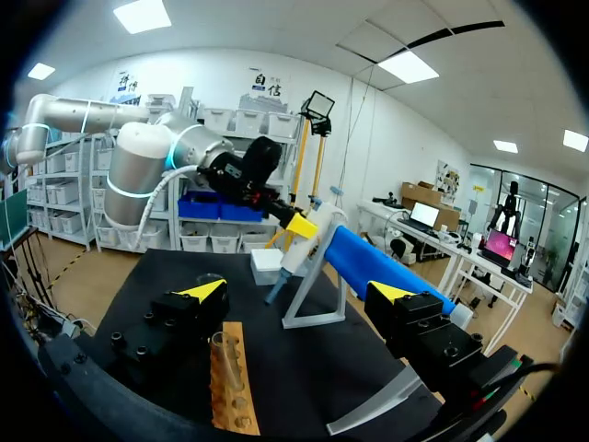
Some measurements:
The camera depth at point x=200, y=236 is 1.86m.
The depth of point x=263, y=78 is 1.97m.
The distance between the camera and point x=248, y=342 comes out to 0.35m.
Point x=350, y=54 has a depth from the camera of 1.69m.
The estimated depth of point x=333, y=75 from the camera is 2.20m.
Point x=363, y=257 has a depth from the camera of 0.27m.
